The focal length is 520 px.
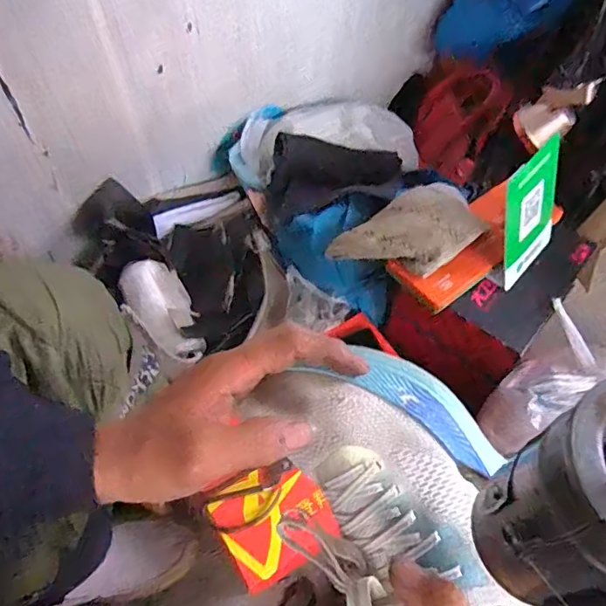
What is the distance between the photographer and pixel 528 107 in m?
0.699

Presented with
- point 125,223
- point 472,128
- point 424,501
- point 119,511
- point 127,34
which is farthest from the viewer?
point 472,128

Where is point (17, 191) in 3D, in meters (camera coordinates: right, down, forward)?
(-0.372, -0.145, 0.671)

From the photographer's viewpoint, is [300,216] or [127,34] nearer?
[127,34]

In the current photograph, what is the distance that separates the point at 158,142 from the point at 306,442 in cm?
59.8

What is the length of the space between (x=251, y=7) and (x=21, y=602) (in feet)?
2.387

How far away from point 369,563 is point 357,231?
1.395 ft

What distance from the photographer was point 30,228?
2.298 ft

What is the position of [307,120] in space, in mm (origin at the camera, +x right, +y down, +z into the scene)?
(7, -277, 782)

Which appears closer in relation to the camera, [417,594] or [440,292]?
[417,594]

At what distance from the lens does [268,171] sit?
761 millimetres

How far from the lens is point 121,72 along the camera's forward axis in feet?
2.108

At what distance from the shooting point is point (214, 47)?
0.676 metres

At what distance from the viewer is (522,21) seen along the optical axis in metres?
0.762

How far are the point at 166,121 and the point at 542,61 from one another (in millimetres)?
552

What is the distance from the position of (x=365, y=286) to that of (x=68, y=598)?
52.4 cm

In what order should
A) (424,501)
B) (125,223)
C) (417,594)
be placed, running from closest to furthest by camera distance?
(417,594)
(424,501)
(125,223)

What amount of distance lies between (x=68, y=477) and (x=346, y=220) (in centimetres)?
46.4

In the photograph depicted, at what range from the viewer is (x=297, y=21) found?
0.777 meters

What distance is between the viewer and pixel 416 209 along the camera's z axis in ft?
2.090

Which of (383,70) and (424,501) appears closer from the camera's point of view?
(424,501)

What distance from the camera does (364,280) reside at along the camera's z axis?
72.1 centimetres

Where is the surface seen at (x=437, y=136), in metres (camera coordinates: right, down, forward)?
(0.232, -0.287, 0.891)
